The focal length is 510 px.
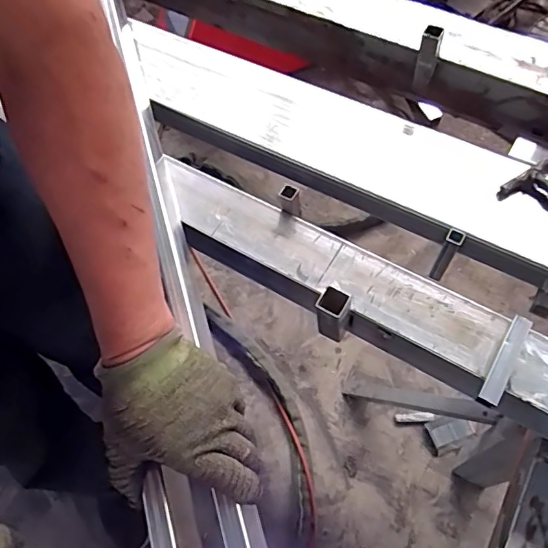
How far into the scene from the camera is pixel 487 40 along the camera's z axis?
0.735 metres

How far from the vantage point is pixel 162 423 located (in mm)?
400

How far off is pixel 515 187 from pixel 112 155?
1.766ft

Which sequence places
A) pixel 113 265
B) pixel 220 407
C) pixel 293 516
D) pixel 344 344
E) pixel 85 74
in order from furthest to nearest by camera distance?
pixel 344 344 → pixel 293 516 → pixel 220 407 → pixel 113 265 → pixel 85 74

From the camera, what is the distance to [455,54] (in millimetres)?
743

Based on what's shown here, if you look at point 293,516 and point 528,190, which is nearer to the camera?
point 528,190

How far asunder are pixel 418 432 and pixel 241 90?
0.876 m

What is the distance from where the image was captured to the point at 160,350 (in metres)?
0.420

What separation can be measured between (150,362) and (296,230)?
0.946ft

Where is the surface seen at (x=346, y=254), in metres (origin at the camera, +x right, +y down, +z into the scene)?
(0.090, -0.024, 0.623)

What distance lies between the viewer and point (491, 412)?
2.901 feet

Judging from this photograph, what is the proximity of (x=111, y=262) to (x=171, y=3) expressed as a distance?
732 millimetres

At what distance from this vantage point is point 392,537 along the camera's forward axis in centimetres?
112.3

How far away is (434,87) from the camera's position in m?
0.784

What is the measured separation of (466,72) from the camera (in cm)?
73.4

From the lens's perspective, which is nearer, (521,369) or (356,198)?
(521,369)

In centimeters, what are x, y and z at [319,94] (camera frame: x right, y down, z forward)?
(7.2, -28.3, 79.4)

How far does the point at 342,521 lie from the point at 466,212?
2.596 ft

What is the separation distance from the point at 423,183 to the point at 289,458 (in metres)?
0.750

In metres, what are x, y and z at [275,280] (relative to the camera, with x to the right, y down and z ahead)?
(0.002, 0.008, 0.644)

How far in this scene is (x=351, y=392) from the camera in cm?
124.5

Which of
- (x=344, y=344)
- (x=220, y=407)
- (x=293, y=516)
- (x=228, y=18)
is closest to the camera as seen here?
(x=220, y=407)

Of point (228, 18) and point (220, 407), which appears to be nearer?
point (220, 407)
